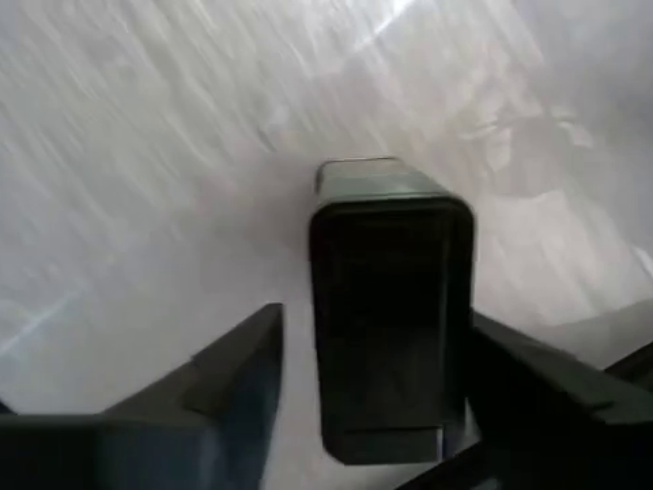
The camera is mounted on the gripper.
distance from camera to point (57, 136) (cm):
15.6
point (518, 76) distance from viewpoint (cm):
14.8
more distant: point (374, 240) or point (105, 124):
point (105, 124)
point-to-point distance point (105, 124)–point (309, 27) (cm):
7.9
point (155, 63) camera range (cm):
14.9
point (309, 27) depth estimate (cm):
14.5
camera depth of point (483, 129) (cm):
15.3
